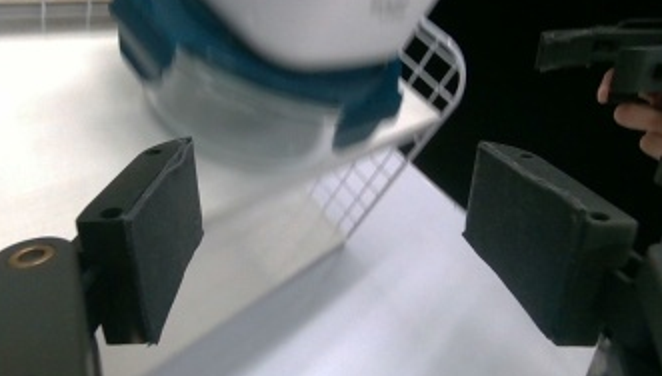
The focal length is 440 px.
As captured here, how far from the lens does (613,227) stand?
7.6 centimetres

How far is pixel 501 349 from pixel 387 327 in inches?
5.91

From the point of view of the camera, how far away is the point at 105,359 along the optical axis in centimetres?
30.8

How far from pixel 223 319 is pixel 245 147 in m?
0.221

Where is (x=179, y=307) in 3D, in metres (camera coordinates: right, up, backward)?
(-0.128, -0.100, -0.360)

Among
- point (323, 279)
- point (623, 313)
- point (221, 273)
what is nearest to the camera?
point (623, 313)

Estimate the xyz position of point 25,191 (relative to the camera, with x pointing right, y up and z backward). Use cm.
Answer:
(-12.8, -0.1, -17.4)

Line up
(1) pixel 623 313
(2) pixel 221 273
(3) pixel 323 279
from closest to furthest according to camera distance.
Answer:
(1) pixel 623 313
(2) pixel 221 273
(3) pixel 323 279

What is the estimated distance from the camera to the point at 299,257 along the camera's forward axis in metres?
0.453

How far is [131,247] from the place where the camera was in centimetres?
7.2

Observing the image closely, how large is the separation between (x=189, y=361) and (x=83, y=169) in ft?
0.716

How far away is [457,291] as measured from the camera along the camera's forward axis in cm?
54.5

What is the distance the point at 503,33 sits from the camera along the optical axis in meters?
1.022

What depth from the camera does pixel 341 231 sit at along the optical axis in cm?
50.5

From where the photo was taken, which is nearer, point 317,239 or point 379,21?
point 379,21

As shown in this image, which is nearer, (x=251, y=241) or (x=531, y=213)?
(x=531, y=213)

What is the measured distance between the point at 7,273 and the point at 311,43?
14.1 centimetres

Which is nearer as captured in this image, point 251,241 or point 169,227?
point 169,227

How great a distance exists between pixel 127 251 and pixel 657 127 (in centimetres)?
36.2

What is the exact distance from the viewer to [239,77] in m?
0.174

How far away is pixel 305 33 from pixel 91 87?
13.1 cm

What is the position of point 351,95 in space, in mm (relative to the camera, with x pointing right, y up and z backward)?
(9, 43, -199)

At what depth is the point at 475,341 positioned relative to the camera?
1.649ft
